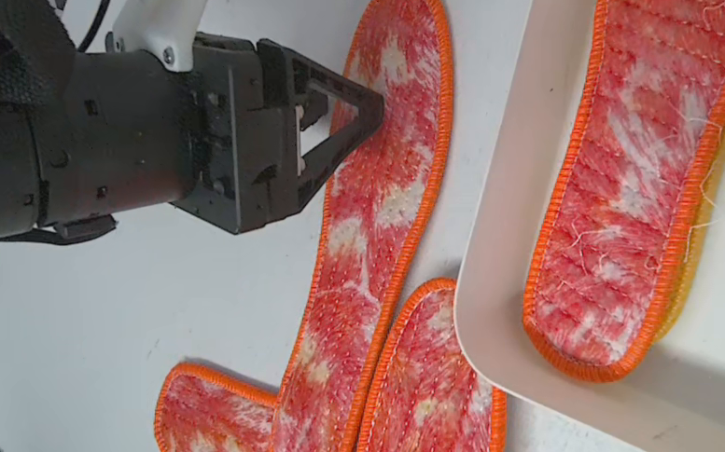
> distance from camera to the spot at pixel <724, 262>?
8.5 in.
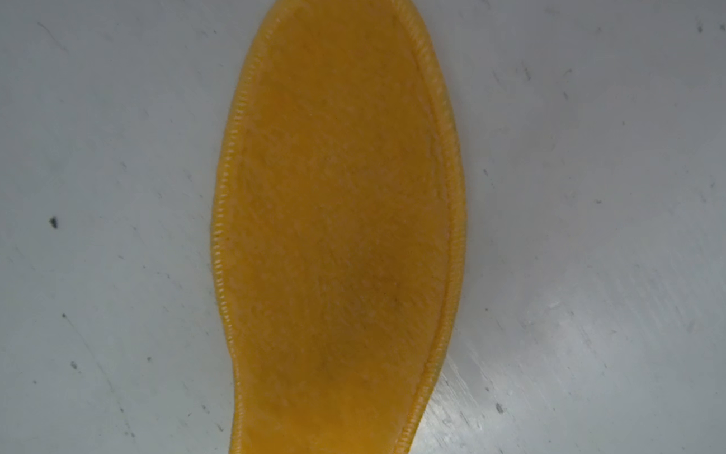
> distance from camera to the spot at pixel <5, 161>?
5.3 in.
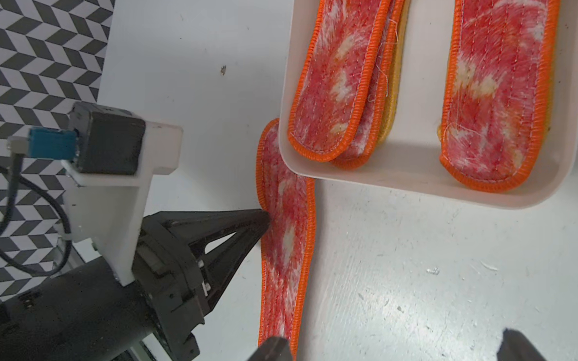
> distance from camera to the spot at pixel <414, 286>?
8.2 in.
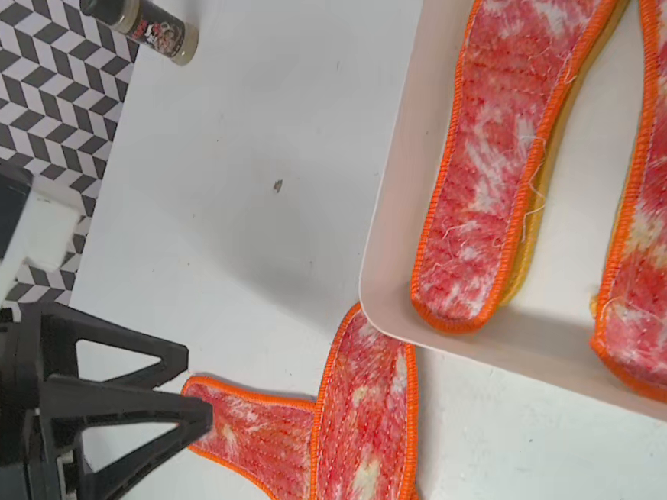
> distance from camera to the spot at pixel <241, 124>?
17.1 in.
